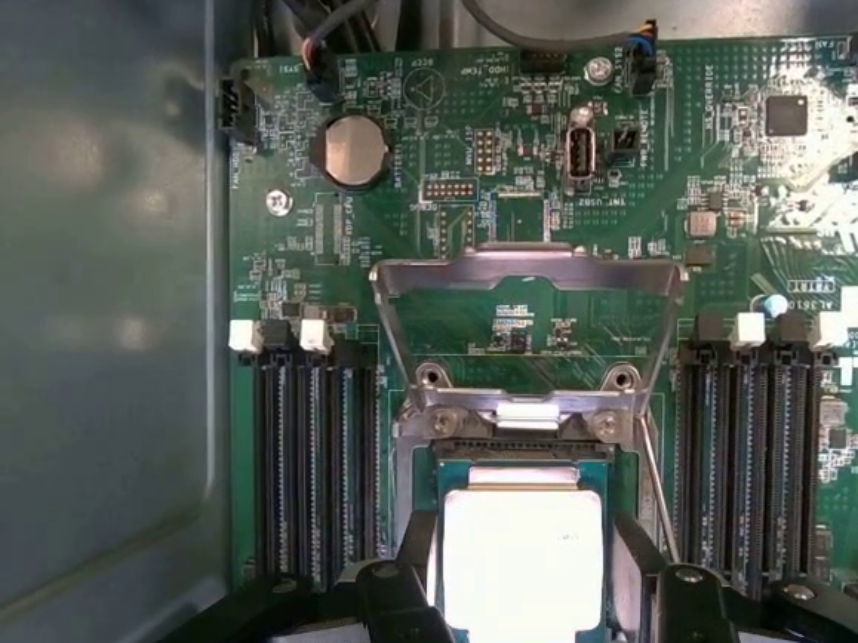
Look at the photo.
Suppose a camera move to centre the green circuit board @ column 743, row 184 is too large. Which side of centre will the green circuit board @ column 743, row 184 end up on, left or right? Answer in JSON. -> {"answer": "left"}
To tow the green circuit board @ column 743, row 184 toward the nearer side edge of the picture, do you pull it right? Answer in JSON. -> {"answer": "yes"}
